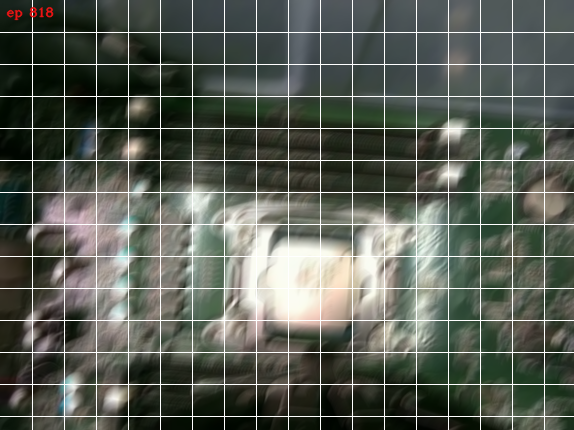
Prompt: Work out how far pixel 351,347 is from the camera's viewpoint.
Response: 17.1 cm.

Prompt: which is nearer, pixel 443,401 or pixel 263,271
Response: Pixel 443,401.

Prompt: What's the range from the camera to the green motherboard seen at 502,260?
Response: 17.9 cm.

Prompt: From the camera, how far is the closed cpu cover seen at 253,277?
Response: 17.2 cm.

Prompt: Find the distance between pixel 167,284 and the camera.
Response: 17.2 cm.

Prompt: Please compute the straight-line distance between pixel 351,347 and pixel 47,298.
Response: 15.4 cm.

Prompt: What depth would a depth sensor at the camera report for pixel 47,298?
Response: 17.8 cm.

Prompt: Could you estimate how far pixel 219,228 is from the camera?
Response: 17.8 cm.

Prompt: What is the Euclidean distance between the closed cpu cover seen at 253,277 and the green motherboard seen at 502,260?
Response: 12.6 cm.

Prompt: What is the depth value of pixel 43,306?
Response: 17.8 cm.

